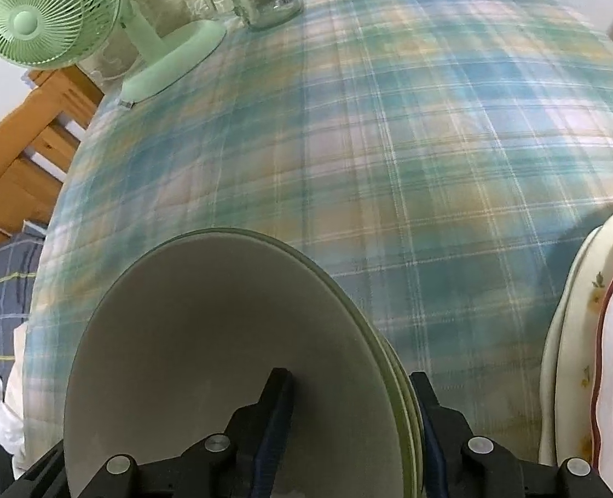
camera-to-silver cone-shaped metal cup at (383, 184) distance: No silver cone-shaped metal cup in this image
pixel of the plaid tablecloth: (378, 139)
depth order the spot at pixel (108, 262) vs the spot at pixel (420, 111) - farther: The spot at pixel (108, 262)
